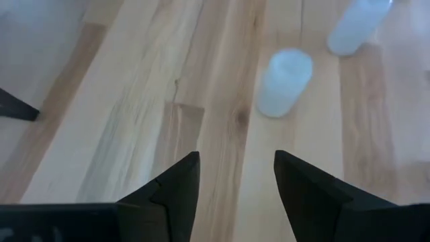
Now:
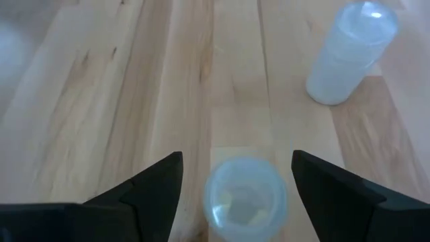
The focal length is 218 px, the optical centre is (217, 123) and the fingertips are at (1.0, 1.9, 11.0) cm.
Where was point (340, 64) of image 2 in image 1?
[353, 24]
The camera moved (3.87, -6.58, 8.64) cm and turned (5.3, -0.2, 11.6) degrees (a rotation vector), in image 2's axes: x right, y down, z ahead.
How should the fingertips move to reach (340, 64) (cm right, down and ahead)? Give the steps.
Match in image 1: (353, 24)
Lens distortion: small
Corrected for the turn = (353, 24) rotated by (-5.3, 0.2, -11.6) degrees = (329, 23)
Shift in y = 23 − 64 = -41 px
Pixels from centre = 23 − 123 = -100 px
Depth = (focal length × move down − pixels from centre × move ahead) / shift = (218 × (-6.58) − (-100) × 8.64) / (-41) = (-1434.44 − (-864)) / (-41) = -570.44 / (-41) = 13.9 cm
Right of the camera = (x − centre x) × depth / focal length = (340 − 217) × 13.9 / 218 = 7.8 cm
Down from the camera = (y − centre y) × depth / focal length = (64 − 123) × 13.9 / 218 = -3.8 cm
Offset = (right, down, depth) − fingertips = (7.8, -3.8, 13.9) − (1.0, 1.9, 11.0) = (6.8, -5.7, 2.9) cm
Between the fingers? no
